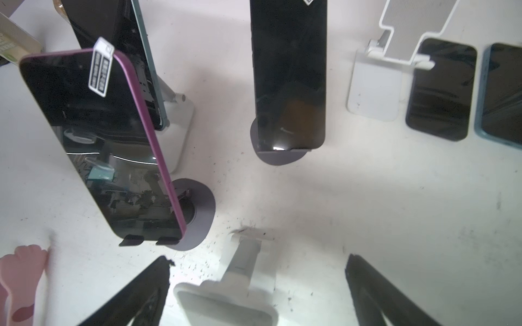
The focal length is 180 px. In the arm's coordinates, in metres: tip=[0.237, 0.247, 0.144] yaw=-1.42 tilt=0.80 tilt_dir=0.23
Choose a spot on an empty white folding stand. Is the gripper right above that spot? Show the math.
Empty white folding stand: pixel (226, 303)
Where the gripper would land: (267, 243)
Offset right in the picture ≈ -0.020 m
Offset up in the picture ≈ -0.021 m
Picture right, in the arm's axes = (cos(yaw), sin(yaw)) = (cos(-1.42), sin(-1.42)) = (0.150, -0.989)
Picture up, in the arm's axes = (-sin(yaw), cos(yaw)) = (0.989, 0.150)
Move = offset right × picture right + offset up × picture up = -0.020 × (0.150, -0.989) + (-0.021) × (0.989, 0.150) = (-0.024, 0.017) m
Goal = tip + move = (0.237, 0.247) + (-0.024, 0.017) = (0.213, 0.264) m
Length of the move = √((-0.024)² + 0.017²) = 0.029 m
Lined up (within 0.02 m)? 0.029 ≥ 0.02, so no
